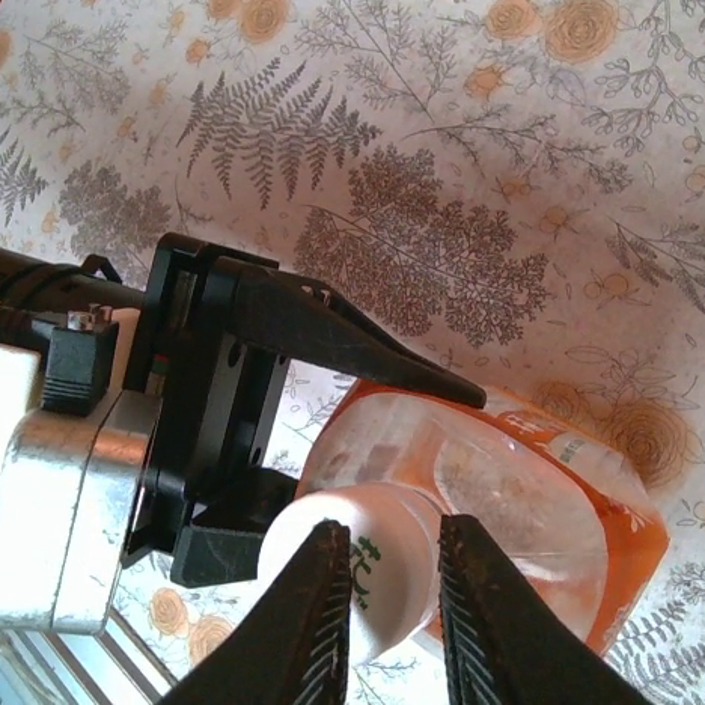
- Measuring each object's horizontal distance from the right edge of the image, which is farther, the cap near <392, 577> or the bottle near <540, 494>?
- the cap
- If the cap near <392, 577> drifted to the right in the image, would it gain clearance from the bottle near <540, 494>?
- no
